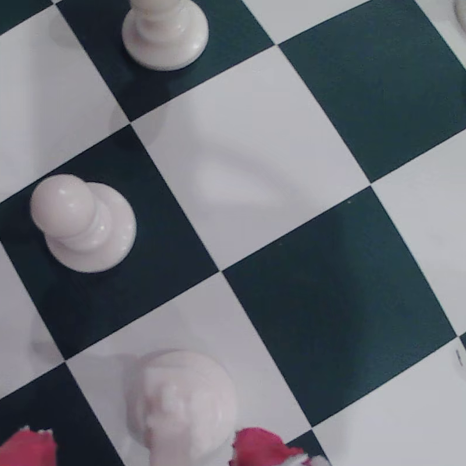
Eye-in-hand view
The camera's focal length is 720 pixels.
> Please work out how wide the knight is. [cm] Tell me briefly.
To grasp the knight, the gripper must open about 2.1 cm.
